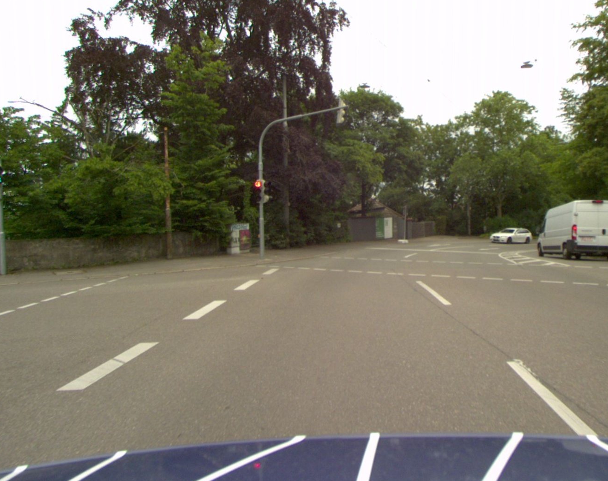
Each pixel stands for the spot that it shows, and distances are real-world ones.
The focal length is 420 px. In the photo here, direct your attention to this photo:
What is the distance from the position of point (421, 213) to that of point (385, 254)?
95.8ft

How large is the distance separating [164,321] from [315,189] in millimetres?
19029

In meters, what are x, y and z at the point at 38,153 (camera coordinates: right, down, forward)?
(-9.05, -3.09, 16.60)

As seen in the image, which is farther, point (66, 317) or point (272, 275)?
point (272, 275)

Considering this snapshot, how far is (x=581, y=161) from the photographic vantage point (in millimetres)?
17859

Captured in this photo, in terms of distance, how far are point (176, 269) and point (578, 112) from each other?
73.1 ft

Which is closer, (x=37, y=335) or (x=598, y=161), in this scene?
(x=37, y=335)

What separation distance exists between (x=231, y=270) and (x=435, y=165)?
3967 cm

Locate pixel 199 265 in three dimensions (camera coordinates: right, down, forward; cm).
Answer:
(-366, 90, 1668)

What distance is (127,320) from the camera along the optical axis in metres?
8.21

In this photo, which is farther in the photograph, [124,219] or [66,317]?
[124,219]

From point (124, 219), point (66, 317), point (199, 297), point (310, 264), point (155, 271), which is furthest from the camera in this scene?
point (124, 219)

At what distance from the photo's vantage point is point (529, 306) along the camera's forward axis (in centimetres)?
741

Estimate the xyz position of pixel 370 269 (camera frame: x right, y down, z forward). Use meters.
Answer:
(2.41, 0.99, 14.41)

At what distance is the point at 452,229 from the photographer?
49650 mm

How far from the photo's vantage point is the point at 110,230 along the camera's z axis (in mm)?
16622

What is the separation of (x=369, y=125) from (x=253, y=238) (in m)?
14.5

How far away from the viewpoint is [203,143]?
18.5 meters

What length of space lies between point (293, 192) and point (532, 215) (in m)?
32.6

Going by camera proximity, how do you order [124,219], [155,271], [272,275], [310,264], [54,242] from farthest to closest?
[124,219] > [54,242] > [310,264] > [155,271] > [272,275]

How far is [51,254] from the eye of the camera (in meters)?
15.7

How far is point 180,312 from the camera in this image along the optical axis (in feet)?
28.0

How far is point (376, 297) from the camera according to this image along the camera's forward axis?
9281mm
